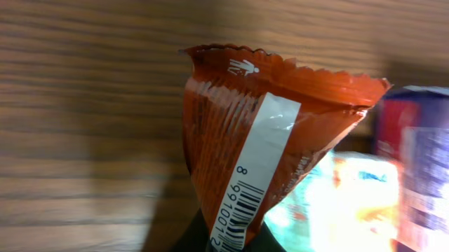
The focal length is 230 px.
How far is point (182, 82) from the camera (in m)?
0.129
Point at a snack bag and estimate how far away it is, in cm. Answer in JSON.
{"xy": [271, 111], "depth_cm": 5.5}
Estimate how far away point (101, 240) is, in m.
0.119
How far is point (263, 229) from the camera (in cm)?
6.5
